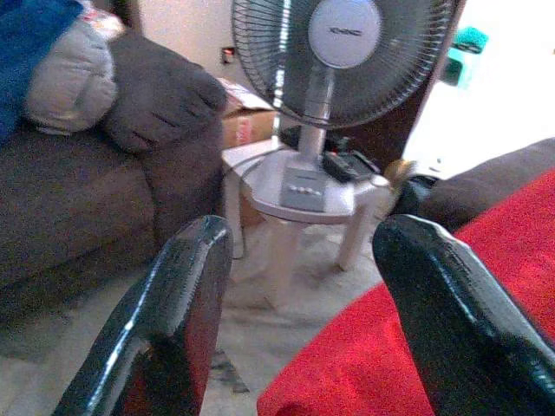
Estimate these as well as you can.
How far is the surface at x=62, y=191 away from the surface at x=257, y=372 in cm? Answer in a sentence.
I'd say 56.5 cm.
How far is the surface at x=45, y=115 away from the surface at x=33, y=44 in cm? Answer in a sentence.
I'd say 12.2 cm.
How far is the surface at x=474, y=336 away from the surface at x=436, y=334 in cm? Answer in a sentence.
I'd say 1.1 cm.
Say which is more distant from the camera: the surface at x=474, y=336 or the surface at x=33, y=44. Tell me briefly.
Looks like the surface at x=33, y=44.
is the surface at x=436, y=334 nearer to camera compared to the surface at x=55, y=374
Reply YES or NO.
YES.
Quick one: depth of the surface at x=45, y=115 in cm? Answer in a sentence.
That's 65.4 cm.
